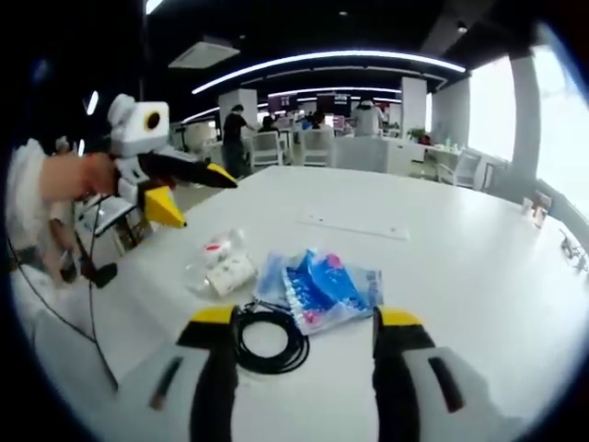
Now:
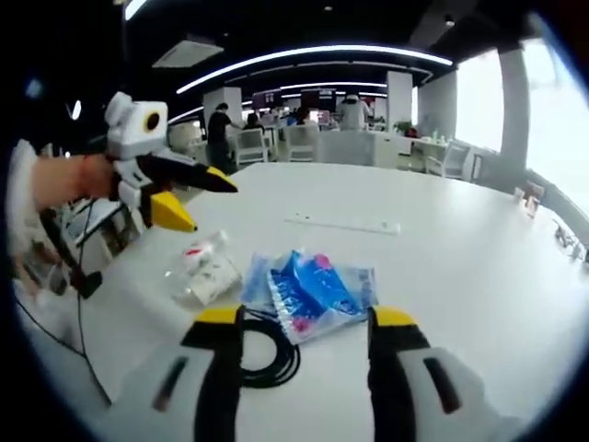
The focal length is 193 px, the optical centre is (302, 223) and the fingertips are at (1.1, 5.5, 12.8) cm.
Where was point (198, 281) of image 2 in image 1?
[216, 274]
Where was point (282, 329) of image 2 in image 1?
[294, 321]
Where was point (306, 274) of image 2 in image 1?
[319, 272]
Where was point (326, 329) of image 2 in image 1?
[335, 322]
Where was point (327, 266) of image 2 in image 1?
[338, 266]
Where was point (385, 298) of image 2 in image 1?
[390, 300]
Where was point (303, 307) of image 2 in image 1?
[314, 301]
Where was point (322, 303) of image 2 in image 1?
[333, 297]
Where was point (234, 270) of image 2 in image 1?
[251, 265]
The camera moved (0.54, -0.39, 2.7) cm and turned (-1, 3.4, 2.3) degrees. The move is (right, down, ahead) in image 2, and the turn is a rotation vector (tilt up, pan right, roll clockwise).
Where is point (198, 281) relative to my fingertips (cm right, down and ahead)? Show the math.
In image 1: (216, 274)
Lens distortion: too large to triangulate
Estimated depth ~ 25.4 cm
Right of the camera ~ -15.9 cm
Down from the camera ~ 8.8 cm
Offset = (right, down, depth) - fingertips = (-15.9, 8.8, 25.4) - (1.1, 5.5, 12.8) = (-17.0, 3.3, 12.6) cm
Between the fingers? no
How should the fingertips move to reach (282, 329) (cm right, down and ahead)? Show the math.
In image 1: (294, 321)
Lens distortion: too large to triangulate
Estimated depth ~ 23.5 cm
Right of the camera ~ -2.8 cm
Down from the camera ~ 14.5 cm
Offset = (right, down, depth) - fingertips = (-2.8, 14.5, 23.5) - (1.1, 5.5, 12.8) = (-3.9, 9.0, 10.7) cm
Between the fingers? no
